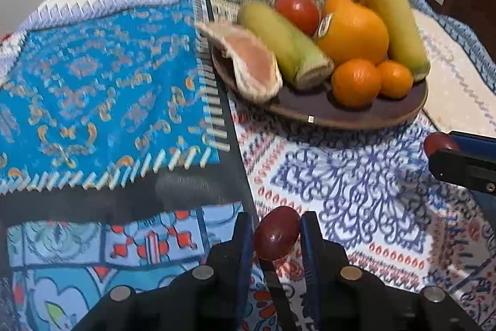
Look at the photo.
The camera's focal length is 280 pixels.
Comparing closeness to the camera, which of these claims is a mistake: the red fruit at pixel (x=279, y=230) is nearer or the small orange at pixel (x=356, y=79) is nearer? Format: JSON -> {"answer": "the small orange is nearer"}
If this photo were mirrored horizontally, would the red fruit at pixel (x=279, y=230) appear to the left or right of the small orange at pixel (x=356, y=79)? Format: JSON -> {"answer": "right"}
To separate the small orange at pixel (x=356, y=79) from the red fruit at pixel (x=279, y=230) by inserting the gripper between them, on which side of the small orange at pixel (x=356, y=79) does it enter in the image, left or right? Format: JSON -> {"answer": "left"}
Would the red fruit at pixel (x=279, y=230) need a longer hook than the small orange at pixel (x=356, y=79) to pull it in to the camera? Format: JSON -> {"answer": "no"}
